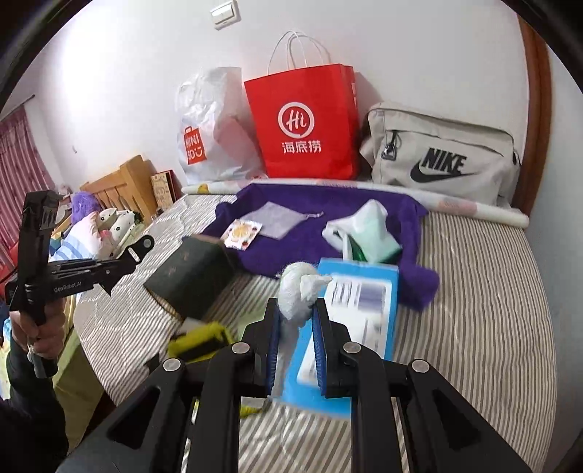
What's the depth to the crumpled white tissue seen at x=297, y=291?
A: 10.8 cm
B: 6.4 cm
A
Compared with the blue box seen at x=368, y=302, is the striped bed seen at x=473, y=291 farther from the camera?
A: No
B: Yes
B
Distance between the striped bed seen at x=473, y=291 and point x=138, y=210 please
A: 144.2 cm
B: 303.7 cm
A
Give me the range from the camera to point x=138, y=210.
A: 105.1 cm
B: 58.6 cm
A
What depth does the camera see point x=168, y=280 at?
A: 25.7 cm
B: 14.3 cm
A
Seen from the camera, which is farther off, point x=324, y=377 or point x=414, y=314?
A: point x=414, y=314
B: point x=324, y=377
A
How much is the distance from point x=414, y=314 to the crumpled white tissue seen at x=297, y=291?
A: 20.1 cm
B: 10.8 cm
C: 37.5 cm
A
